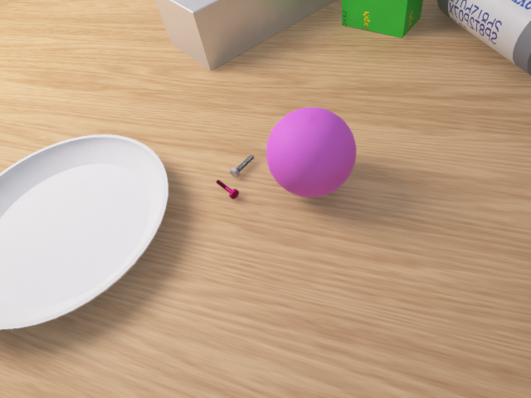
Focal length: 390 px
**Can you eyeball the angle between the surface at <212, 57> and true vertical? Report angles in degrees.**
0

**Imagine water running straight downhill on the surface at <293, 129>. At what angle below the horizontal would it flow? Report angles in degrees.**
22

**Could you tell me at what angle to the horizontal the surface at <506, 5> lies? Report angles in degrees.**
51

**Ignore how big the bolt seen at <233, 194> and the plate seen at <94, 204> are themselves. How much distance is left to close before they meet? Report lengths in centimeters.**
3

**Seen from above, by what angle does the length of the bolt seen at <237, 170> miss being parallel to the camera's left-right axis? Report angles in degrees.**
49

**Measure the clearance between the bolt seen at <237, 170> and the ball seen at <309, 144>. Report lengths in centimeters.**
3

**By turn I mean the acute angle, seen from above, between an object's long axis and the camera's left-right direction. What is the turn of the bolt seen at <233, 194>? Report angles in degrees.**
46

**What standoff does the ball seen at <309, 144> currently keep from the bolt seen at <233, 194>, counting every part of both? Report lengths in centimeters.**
3

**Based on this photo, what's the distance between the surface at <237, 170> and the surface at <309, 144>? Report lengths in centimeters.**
8

